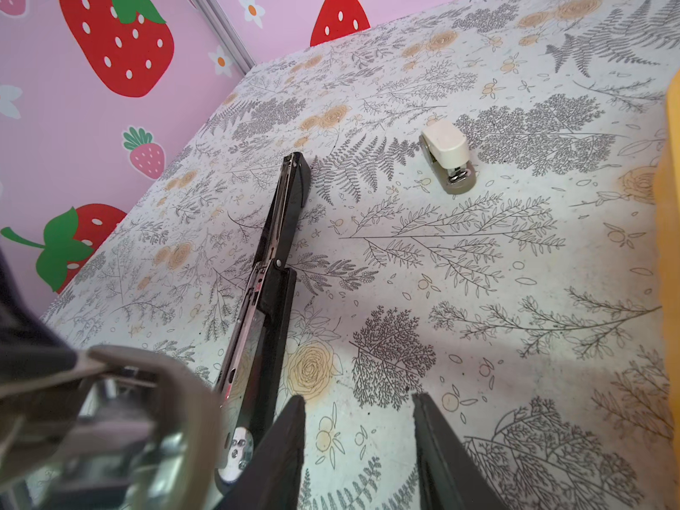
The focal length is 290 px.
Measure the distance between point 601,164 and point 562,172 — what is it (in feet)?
0.075

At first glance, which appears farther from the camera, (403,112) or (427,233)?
(403,112)

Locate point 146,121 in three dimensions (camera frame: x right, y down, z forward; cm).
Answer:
(-38.6, -25.2, 59.8)

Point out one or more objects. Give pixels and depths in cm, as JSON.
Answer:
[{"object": "black stapler", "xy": [272, 287], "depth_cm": 24.6}, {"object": "small stapler", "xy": [447, 150], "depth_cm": 20.3}]

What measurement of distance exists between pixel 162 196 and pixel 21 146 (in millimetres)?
205

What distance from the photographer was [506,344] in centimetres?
15.9

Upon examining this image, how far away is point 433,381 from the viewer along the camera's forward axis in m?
0.168

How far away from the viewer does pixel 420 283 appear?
0.204m

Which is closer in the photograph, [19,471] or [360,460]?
[19,471]

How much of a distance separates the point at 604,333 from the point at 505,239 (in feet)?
0.242

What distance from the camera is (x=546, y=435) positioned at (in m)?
0.133

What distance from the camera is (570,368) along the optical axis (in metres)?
0.140

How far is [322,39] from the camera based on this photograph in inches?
23.60

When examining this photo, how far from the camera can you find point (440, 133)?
221 millimetres

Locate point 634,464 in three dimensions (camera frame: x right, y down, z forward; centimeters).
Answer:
(12.6, 8.4, 11.4)

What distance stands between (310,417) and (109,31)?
0.708m

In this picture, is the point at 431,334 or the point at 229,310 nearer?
the point at 431,334

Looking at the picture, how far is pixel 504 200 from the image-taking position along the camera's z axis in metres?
0.206
